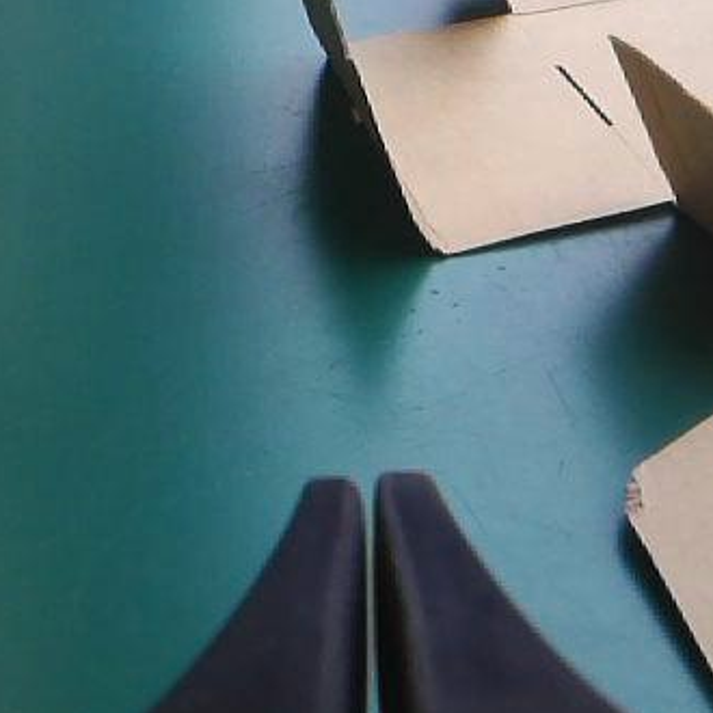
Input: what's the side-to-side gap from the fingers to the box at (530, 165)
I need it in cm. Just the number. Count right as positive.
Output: 7.6
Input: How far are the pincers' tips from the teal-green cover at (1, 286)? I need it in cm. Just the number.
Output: 33.0
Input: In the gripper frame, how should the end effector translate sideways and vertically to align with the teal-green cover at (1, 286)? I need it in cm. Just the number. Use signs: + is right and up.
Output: -13.8, -8.1
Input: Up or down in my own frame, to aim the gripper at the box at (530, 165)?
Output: down
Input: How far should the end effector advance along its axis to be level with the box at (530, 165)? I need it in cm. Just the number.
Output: 34.8
